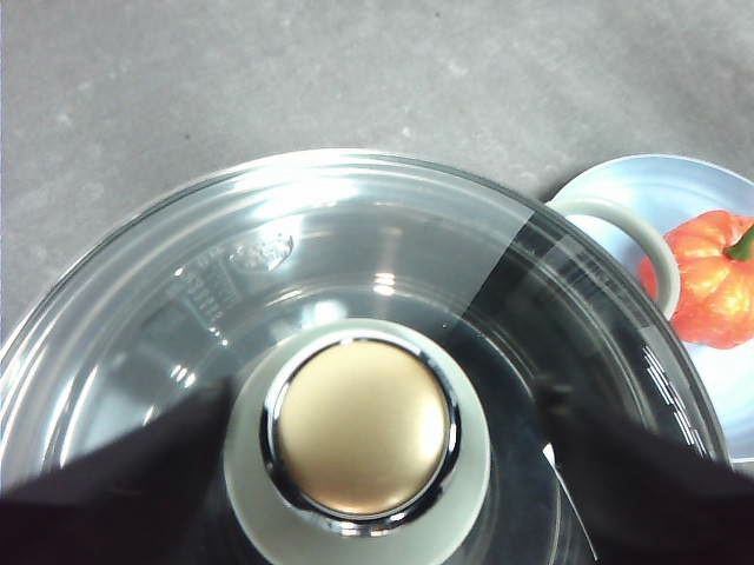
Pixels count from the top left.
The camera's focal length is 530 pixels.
If the camera wanted to lean toward the plate near 668,188, which way would it lean, left or right? -> right
Which half of the picture would contain the part of the plate near 668,188, right or left, after a flip that keeps the left and right edges where they are? -> right
To get the lid near 284,253 closer to the gripper, should someone slide it left or right in the camera image? -> right
